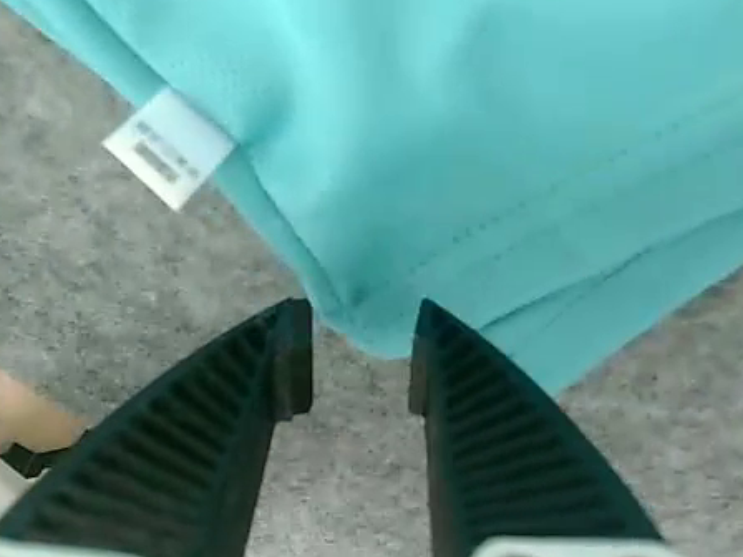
(1) Before I do anything, I need to know how wide the small white label is. Report lengths in centimeters.
Solution: 1.7
(2) Give me the depth of the small white label. Report lengths in centimeters.
Solution: 13.4
